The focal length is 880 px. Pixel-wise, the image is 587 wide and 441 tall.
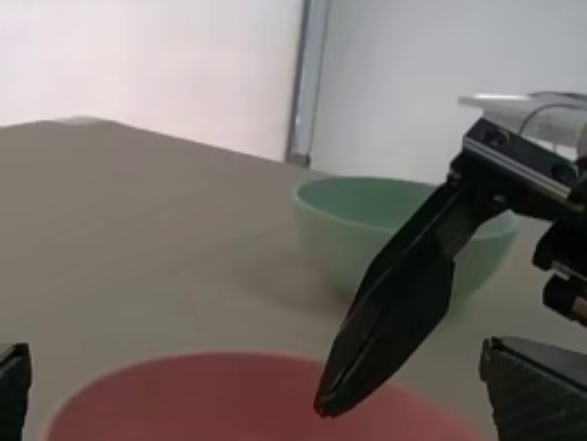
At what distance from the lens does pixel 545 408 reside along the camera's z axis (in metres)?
0.091

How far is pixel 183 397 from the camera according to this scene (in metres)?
0.290

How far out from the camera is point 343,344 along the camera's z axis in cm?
25.6

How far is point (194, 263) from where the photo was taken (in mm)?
571

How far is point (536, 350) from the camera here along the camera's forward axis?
0.100 meters

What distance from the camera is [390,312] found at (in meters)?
0.247

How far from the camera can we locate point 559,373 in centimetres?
9.0

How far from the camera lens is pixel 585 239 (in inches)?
8.88
